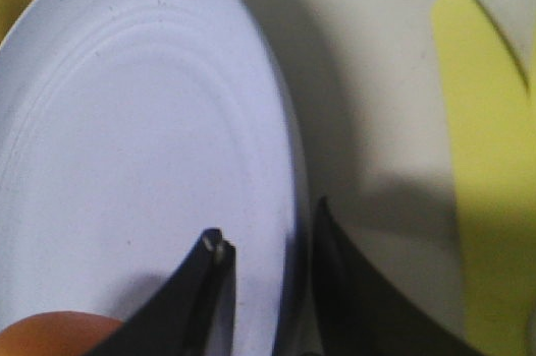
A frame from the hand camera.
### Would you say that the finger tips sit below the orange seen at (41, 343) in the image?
no

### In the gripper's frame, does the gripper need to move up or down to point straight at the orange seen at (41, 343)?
down

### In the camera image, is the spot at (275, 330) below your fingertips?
yes

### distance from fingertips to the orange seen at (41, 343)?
approx. 6.7 cm

